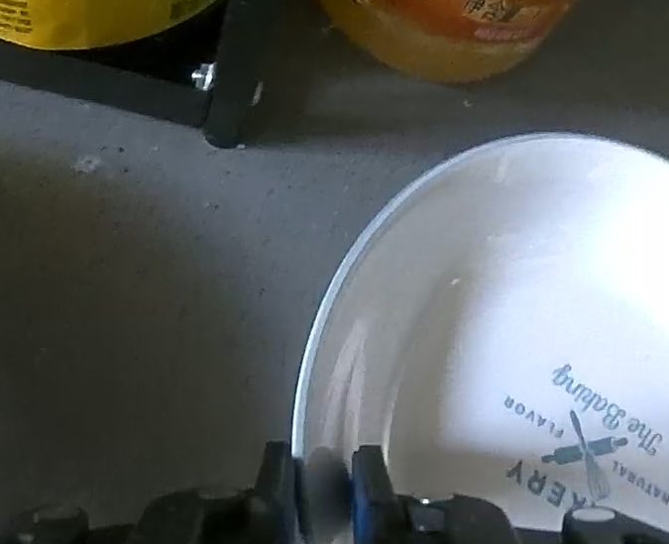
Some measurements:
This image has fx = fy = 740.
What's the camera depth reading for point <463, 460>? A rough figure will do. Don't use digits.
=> One hundred eighty-four millimetres
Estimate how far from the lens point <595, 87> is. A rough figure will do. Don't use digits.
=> Two hundred forty-four millimetres
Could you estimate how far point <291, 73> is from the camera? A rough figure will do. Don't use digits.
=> Two hundred twelve millimetres
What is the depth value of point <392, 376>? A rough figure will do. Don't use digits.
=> One hundred seventy-nine millimetres
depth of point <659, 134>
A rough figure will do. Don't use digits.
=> Two hundred forty-seven millimetres
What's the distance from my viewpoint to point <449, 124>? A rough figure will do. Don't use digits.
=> Two hundred twenty-two millimetres
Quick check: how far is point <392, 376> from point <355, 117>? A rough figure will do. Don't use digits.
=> Eighty millimetres
